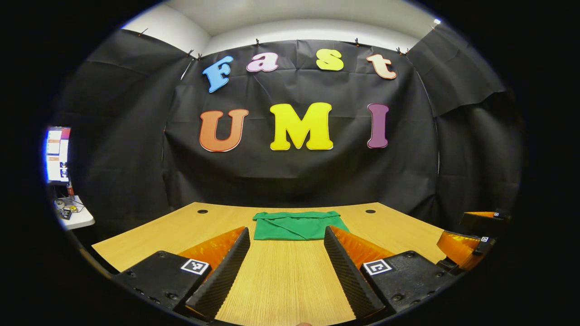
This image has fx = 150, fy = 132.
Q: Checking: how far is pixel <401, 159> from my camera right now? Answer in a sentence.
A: The camera is 65.9 centimeters from pixel <401, 159>.
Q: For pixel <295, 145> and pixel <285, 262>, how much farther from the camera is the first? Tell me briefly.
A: Roughly 43.8 centimeters farther from the camera.
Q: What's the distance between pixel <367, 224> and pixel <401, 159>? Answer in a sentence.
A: It's about 50.9 centimeters.
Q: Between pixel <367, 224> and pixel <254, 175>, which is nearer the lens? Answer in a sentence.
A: Pixel <367, 224> is in front.
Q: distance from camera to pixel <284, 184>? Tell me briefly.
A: Looks like 74.0 centimeters.
